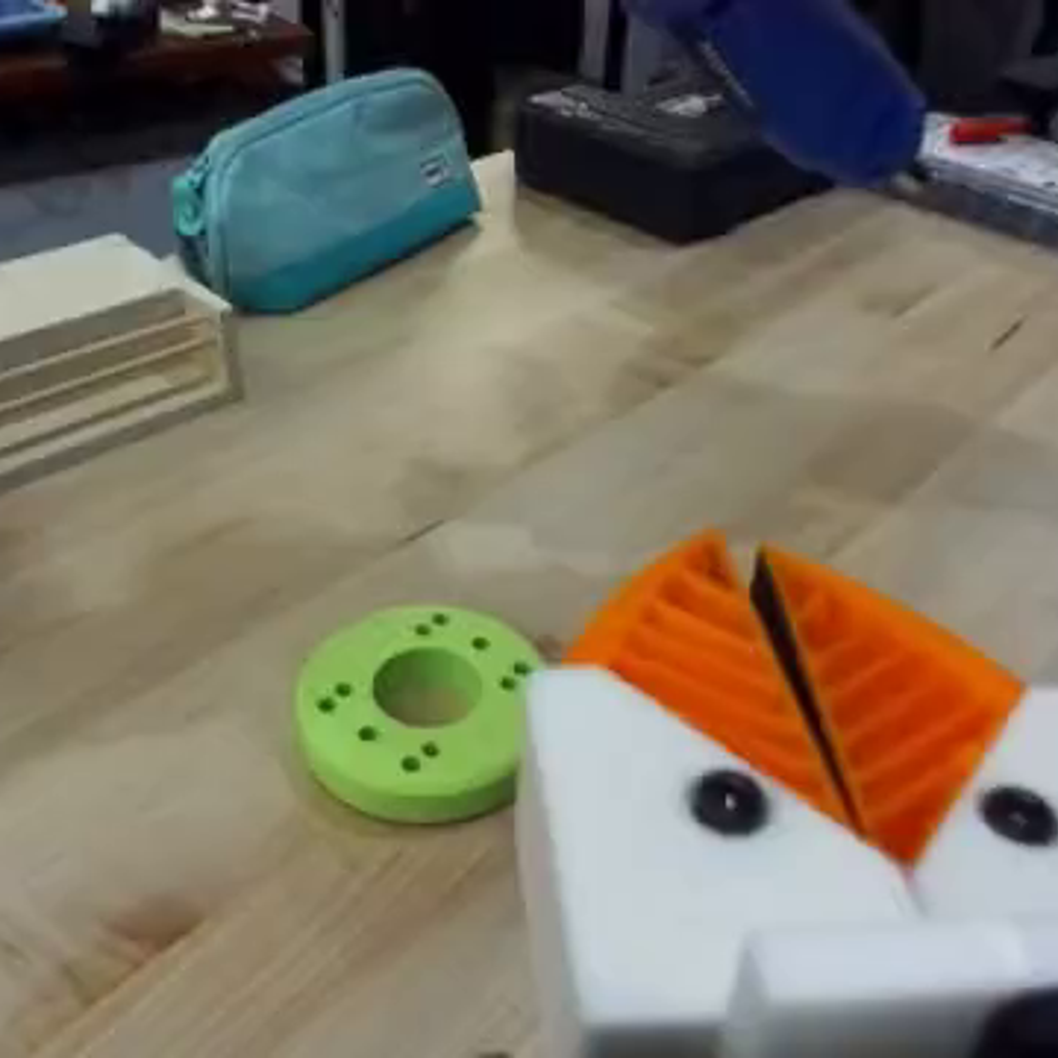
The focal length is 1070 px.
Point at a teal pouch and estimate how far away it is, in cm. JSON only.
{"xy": [321, 180], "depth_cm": 62.5}
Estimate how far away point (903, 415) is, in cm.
56.9
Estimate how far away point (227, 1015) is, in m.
0.293
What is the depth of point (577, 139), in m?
0.748
